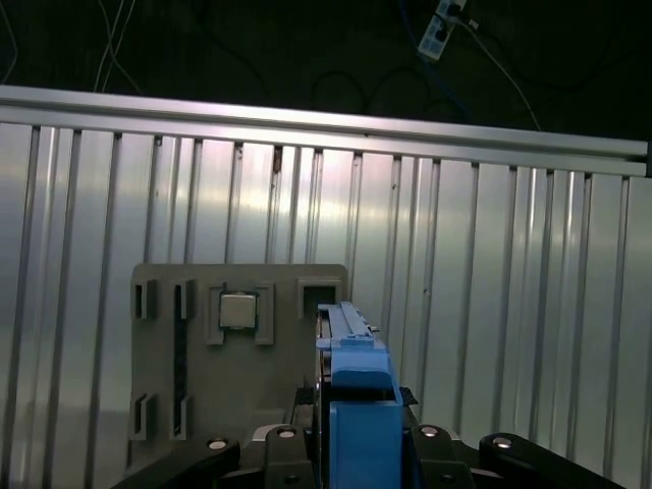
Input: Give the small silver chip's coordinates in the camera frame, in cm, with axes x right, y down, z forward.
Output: [-8.0, 5.6, 37.7]
